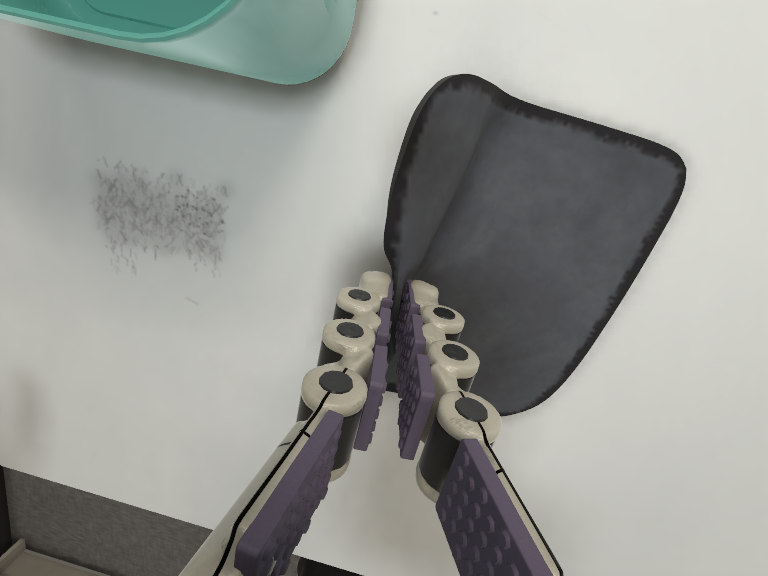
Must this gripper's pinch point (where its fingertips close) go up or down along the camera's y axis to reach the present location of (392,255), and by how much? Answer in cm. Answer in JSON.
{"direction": "up", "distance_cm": 2.5}

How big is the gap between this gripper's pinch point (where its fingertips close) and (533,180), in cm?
11.1

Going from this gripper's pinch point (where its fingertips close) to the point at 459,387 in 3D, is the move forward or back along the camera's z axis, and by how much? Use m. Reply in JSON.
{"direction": "back", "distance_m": 0.040}

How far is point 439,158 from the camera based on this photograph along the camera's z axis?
0.15m

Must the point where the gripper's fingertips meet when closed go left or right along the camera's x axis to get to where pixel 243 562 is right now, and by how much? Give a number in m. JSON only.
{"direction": "left", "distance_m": 0.024}

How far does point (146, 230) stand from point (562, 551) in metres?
0.34

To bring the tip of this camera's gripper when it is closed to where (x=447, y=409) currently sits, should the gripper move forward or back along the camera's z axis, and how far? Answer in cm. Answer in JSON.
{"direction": "back", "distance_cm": 5.9}

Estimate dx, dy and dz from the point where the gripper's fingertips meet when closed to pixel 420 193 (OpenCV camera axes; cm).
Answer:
(0.9, -4.7, -0.4)

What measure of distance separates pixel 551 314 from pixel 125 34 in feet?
0.70

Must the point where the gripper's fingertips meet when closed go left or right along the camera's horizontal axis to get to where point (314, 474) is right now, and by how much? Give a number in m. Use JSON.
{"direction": "left", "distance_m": 0.017}

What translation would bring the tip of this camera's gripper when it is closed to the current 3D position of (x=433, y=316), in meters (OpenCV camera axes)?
(0.013, -0.003, -0.017)

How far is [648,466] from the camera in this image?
0.24 m

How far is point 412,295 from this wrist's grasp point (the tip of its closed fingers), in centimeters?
1.2

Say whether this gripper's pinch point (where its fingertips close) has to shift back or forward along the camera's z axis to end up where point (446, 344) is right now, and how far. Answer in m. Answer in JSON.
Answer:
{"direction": "back", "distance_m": 0.033}

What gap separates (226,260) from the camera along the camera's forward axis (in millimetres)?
242

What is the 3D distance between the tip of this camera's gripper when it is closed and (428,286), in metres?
0.02

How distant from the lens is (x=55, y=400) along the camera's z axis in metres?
0.29

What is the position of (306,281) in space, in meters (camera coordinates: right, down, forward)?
(-0.046, -0.004, 0.239)

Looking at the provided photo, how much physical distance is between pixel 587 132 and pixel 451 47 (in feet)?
0.25

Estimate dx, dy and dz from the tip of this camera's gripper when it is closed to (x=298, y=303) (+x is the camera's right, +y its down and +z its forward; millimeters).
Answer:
(-56, -3, 95)
